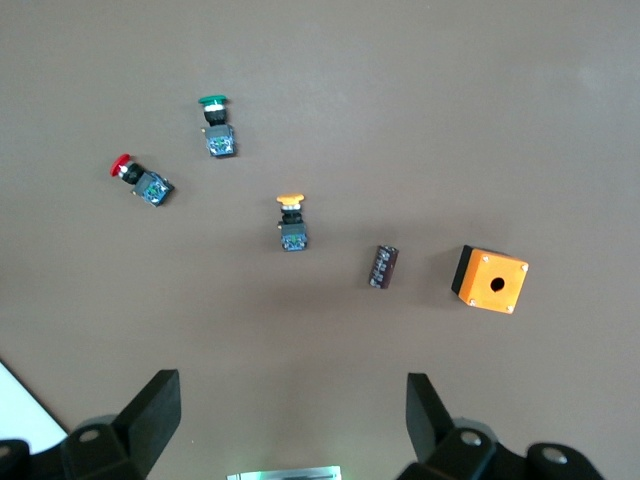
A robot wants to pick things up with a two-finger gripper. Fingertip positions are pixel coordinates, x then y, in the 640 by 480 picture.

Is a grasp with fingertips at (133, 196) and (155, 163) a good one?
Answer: Yes

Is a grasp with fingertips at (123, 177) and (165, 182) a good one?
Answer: No

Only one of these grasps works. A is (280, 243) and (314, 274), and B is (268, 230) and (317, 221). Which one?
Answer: B

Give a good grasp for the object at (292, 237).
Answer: [[273, 223], [311, 220]]

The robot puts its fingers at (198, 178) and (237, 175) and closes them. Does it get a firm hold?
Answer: No

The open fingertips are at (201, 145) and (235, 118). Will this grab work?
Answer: Yes

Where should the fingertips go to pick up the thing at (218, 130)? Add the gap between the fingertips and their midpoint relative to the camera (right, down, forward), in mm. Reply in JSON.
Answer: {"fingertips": [[197, 130], [239, 123]], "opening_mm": 60, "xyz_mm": [-146, -160, 539]}

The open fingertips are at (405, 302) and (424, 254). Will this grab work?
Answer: No

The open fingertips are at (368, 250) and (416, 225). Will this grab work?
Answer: No

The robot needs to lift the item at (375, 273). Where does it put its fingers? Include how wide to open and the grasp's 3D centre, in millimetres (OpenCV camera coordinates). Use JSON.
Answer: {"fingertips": [[367, 261], [397, 268]], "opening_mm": 49, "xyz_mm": [92, 36, 592]}

